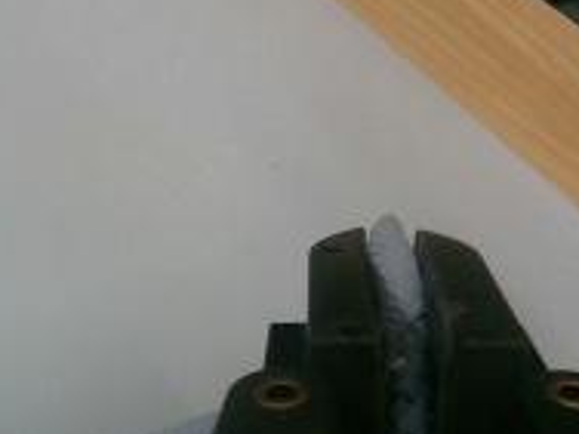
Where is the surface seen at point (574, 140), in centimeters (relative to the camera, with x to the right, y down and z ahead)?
(12.7, -3.4, 29.4)

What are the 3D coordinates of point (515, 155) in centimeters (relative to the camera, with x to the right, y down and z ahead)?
(9.1, -2.5, 26.6)

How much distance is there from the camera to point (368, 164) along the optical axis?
0.876ft

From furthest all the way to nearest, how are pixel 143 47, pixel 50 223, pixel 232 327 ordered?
pixel 143 47, pixel 50 223, pixel 232 327

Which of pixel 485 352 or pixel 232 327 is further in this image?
pixel 232 327

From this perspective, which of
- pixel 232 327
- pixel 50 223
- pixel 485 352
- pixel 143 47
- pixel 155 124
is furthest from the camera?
pixel 143 47

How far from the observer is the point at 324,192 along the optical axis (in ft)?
0.854

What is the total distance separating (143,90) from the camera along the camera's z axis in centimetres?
29.4

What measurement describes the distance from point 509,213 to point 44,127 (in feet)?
0.627

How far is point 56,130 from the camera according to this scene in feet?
0.930

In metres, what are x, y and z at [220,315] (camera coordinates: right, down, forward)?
(-0.024, 0.035, 0.234)

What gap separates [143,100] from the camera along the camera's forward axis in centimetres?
29.1

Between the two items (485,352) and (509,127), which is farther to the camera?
(509,127)

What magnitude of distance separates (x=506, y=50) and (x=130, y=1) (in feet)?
0.596

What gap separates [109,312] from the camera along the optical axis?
0.775 feet

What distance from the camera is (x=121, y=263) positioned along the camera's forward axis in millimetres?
247

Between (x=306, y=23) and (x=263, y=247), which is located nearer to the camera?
(x=263, y=247)

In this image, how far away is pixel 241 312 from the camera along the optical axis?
0.234 metres

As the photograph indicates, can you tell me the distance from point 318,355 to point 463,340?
0.017m

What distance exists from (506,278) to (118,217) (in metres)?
0.146

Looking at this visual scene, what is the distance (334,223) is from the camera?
0.253 metres

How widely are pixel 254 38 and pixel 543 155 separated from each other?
0.139 meters

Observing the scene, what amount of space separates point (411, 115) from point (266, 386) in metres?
0.222
